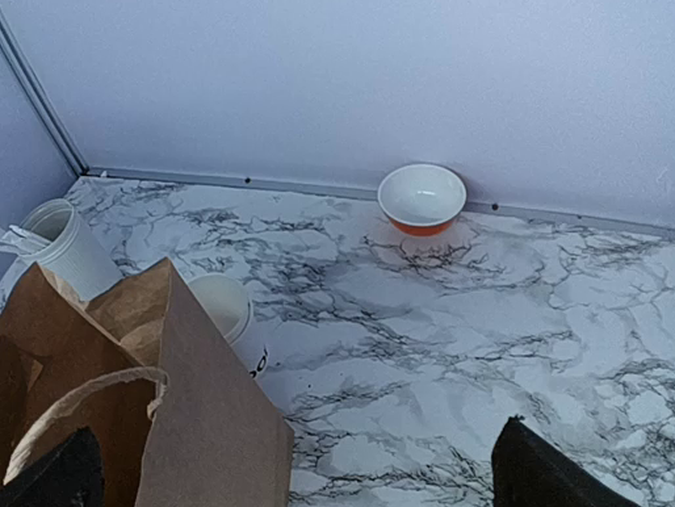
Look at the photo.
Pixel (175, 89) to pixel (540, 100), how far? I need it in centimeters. I'd say 53.8 cm.
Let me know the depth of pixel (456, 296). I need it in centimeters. 54.9 cm from the camera.
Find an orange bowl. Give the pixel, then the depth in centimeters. (422, 197), 62.6 cm
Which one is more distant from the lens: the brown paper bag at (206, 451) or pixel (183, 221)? Pixel (183, 221), it's more distant.
